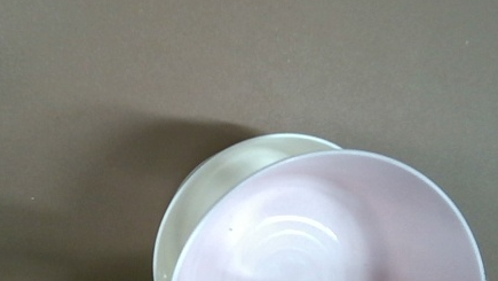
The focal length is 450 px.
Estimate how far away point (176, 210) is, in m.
0.23
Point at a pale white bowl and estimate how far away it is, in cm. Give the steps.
Position in the image: (222, 171)
Edge pixels: (154, 247), (297, 134)
Apparent size = √((297 − 154)² + (247 − 134)²) = 182 px
True size ≈ 9.6 cm
Depth = focal length × true size / apparent size = 450 × 9.6 / 182 = 23.7 cm
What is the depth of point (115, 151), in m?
0.22
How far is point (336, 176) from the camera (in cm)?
17.9
